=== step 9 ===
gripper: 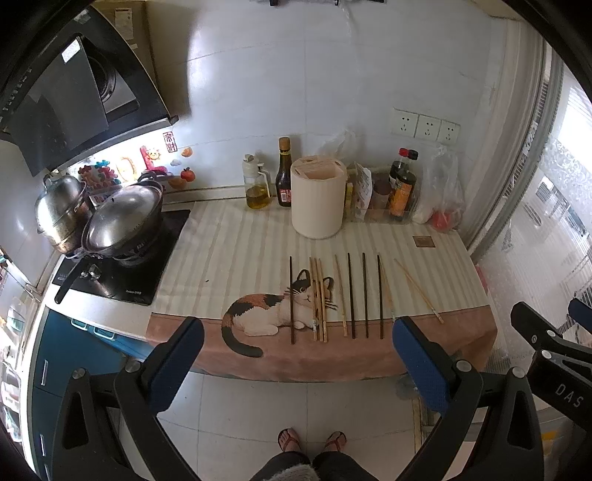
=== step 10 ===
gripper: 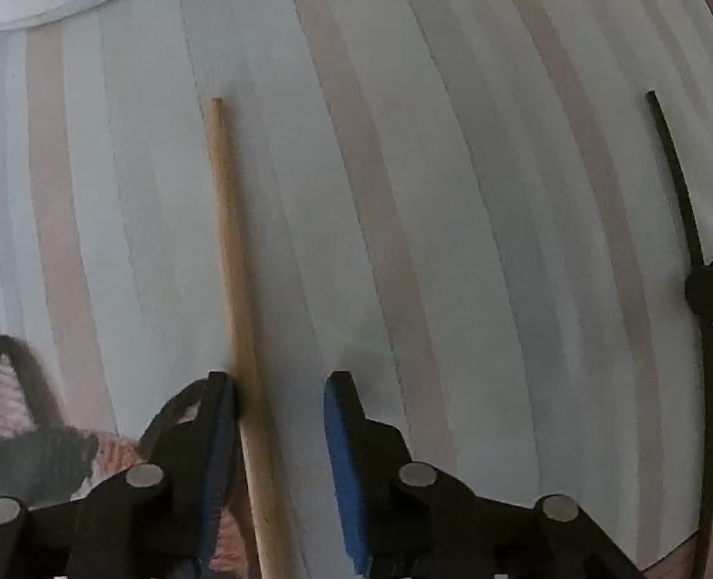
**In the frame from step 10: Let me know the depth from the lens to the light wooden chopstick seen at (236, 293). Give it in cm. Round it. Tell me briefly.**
Roughly 12 cm.

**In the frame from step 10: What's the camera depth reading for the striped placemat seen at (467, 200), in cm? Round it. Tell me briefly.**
About 14 cm from the camera.

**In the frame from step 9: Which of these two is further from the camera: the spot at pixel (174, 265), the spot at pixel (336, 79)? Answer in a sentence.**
The spot at pixel (174, 265) is the more distant one.

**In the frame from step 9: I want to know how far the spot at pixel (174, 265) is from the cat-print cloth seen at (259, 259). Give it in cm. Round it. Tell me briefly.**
27 cm

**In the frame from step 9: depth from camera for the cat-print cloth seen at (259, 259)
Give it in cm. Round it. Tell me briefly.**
Somewhere near 63 cm.

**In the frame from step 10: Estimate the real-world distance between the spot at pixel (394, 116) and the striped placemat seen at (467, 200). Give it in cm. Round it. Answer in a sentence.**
It's about 3 cm.

